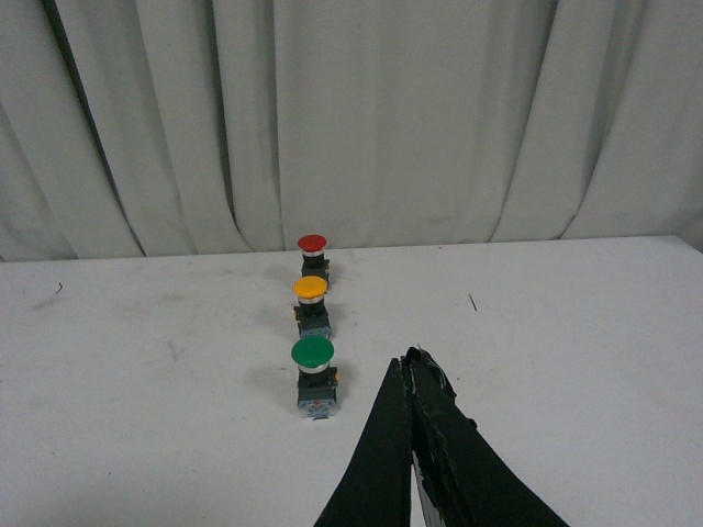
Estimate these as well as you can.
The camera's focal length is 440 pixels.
The distance from the camera to the spot at <71, 288> comes out to 25.1 inches.
In this photo, of the spot at <125, 396> and the spot at <366, 270>, the one closer to the camera is the spot at <125, 396>.
Looking through the camera, the spot at <37, 110> is about 22.1 inches away.
Relative to the camera, the spot at <53, 500> sits at a depth of 14.2 inches.
Between the spot at <286, 120> and the spot at <599, 367>, the object deeper in the scene is the spot at <286, 120>.
Going straight from the spot at <71, 288> to the spot at <366, 270> covers 17.1 inches.
